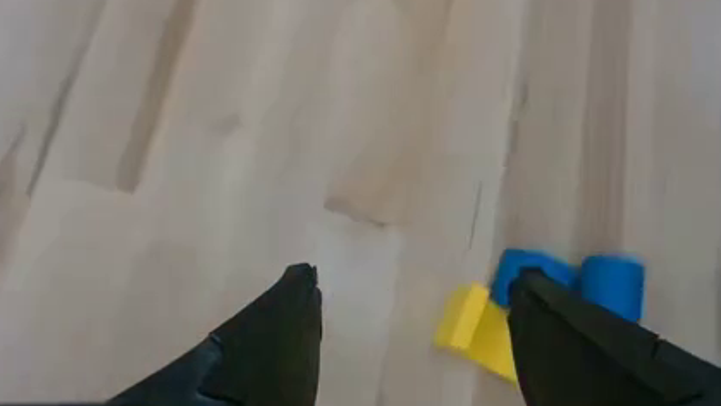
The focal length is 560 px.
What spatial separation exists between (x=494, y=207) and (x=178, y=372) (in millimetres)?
245

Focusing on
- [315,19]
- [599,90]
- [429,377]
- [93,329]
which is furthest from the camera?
[599,90]

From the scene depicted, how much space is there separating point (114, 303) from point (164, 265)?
0.087 ft

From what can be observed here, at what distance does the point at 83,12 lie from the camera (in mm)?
276

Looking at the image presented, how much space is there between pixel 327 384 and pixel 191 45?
0.590 feet

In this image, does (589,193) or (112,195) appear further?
(589,193)

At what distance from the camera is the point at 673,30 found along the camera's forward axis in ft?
1.11

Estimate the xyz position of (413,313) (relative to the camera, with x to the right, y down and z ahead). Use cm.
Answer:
(2.6, 5.4, 27.3)

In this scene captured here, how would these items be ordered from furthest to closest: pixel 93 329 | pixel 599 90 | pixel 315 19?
1. pixel 599 90
2. pixel 315 19
3. pixel 93 329

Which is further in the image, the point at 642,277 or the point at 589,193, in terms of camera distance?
the point at 589,193

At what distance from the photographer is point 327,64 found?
0.29 meters

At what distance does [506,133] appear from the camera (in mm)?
303

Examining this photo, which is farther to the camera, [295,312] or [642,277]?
[642,277]

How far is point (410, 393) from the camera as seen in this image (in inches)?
10.41

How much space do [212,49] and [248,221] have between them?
91mm

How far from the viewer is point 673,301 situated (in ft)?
0.98

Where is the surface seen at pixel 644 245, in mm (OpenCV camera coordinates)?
(156, 23, 303)

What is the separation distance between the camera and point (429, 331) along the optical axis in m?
0.27

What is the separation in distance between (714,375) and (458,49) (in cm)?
26.7

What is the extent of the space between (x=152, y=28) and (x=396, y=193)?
0.15m

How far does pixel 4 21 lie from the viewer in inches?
10.55

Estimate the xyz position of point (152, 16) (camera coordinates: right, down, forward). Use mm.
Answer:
(-106, -95, 282)

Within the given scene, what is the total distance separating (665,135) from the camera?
1.054ft
